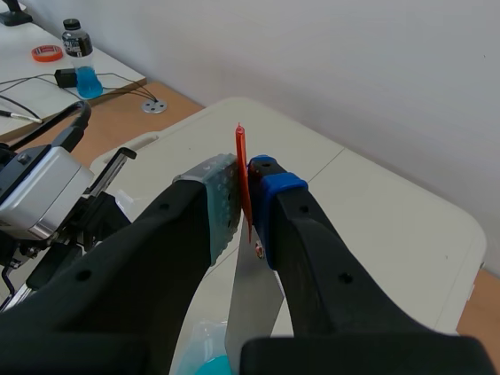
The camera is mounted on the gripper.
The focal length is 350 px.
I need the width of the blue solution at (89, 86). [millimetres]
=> 63
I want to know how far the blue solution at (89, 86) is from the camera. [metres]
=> 1.033
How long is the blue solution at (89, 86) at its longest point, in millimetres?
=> 92
